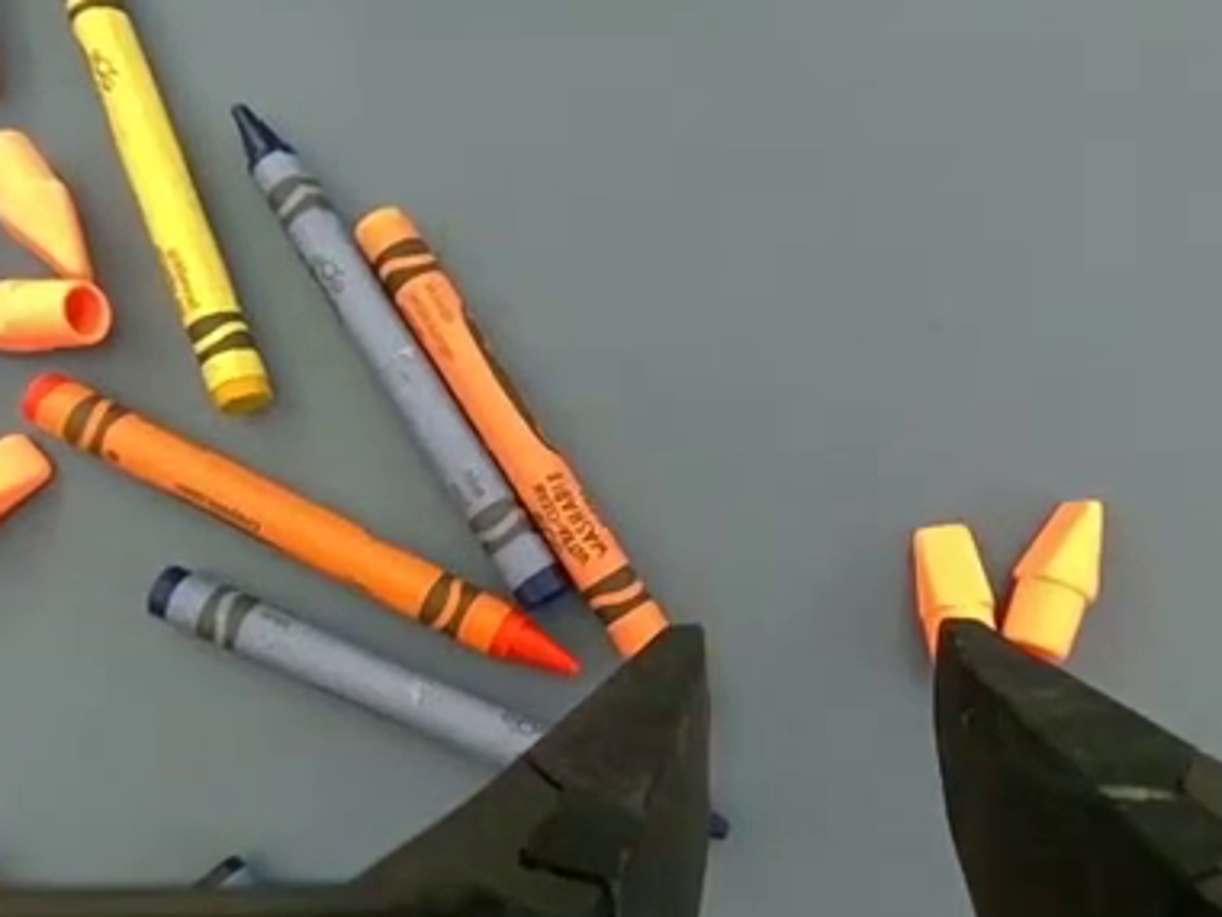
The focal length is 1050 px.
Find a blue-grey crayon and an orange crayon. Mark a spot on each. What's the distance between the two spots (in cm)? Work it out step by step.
Blue-grey crayon: at (297, 204), depth ~ 16.4 cm
Orange crayon: at (69, 413), depth ~ 15.6 cm
Offset in the image plane ~ 4.6 cm
Depth offset = 16.4 - 15.6 = 0.8 cm
Total distance = sqrt(offset in the image plane**2 + depth offset**2) = sqrt(4.6**2 + 0.8**2) = 4.7 cm
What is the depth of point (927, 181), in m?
0.171
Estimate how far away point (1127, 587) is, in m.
0.163
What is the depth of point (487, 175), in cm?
16.9
